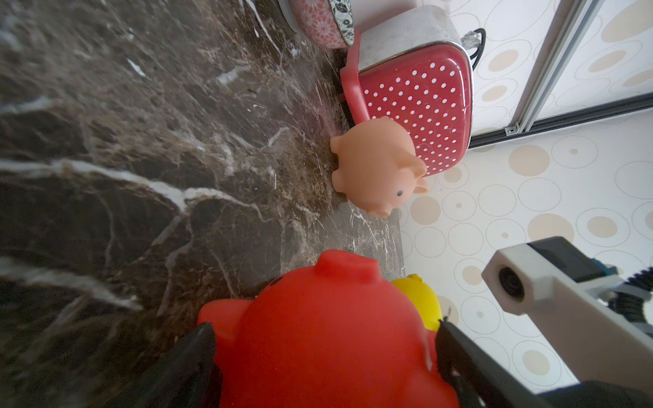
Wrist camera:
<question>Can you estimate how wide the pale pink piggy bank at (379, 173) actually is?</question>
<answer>10.8 cm</answer>
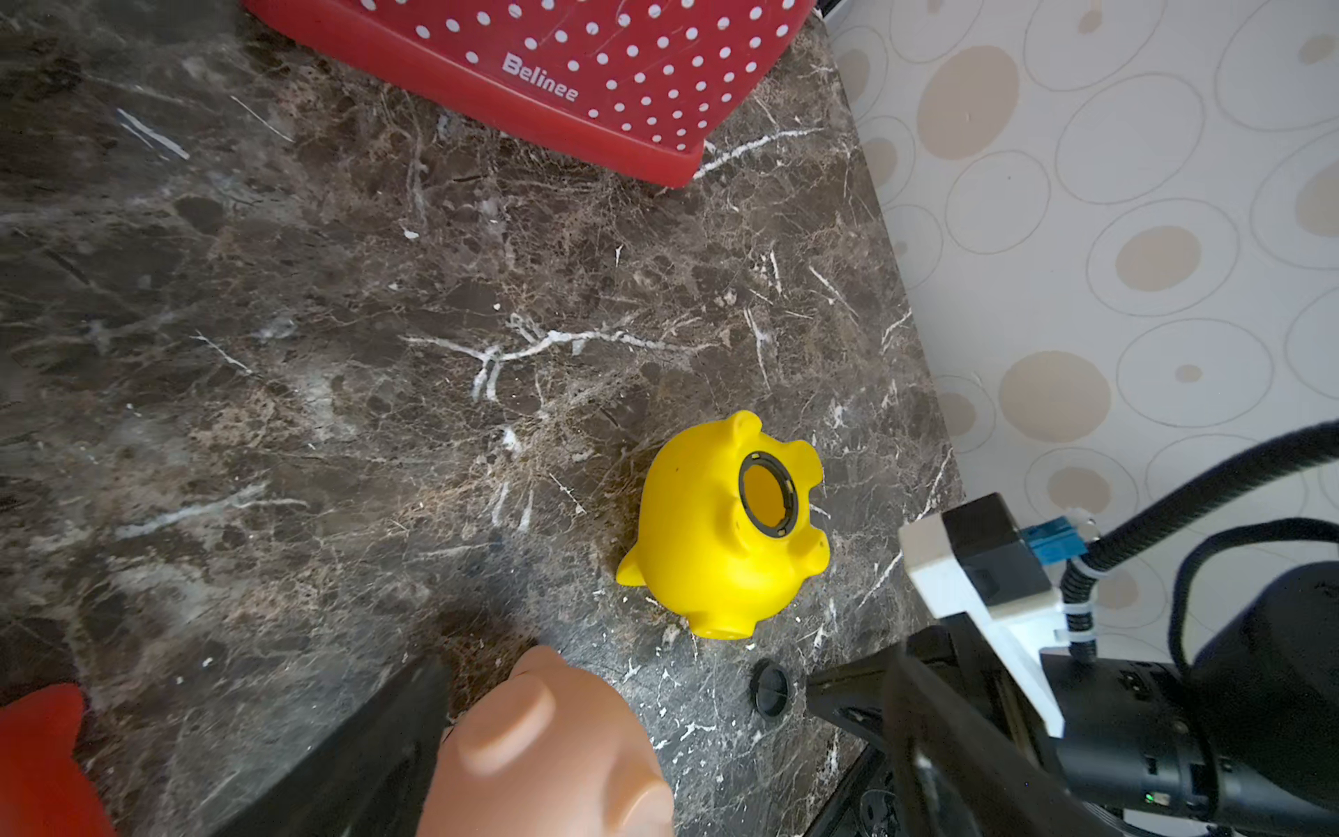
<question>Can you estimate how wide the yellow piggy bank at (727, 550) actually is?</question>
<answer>10.4 cm</answer>
